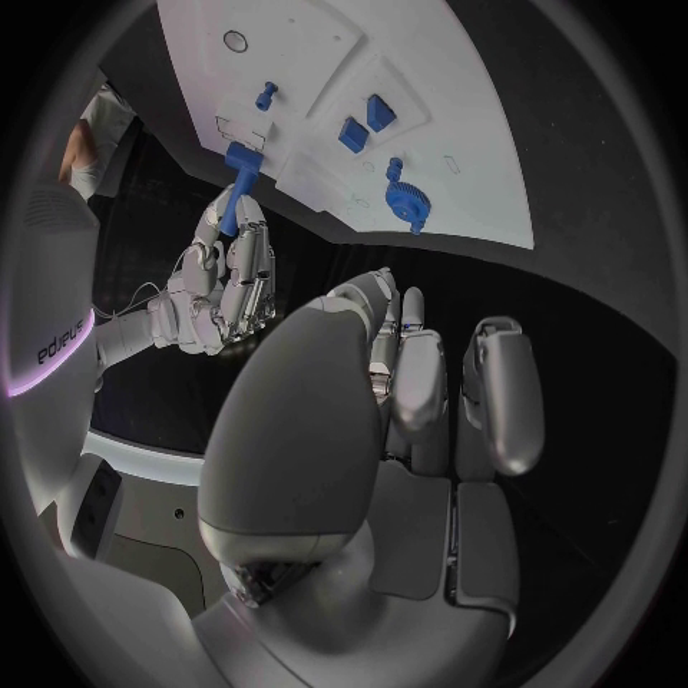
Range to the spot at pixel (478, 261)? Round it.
0.28 meters
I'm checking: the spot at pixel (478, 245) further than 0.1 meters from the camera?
yep
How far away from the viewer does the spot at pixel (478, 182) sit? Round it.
0.14 meters
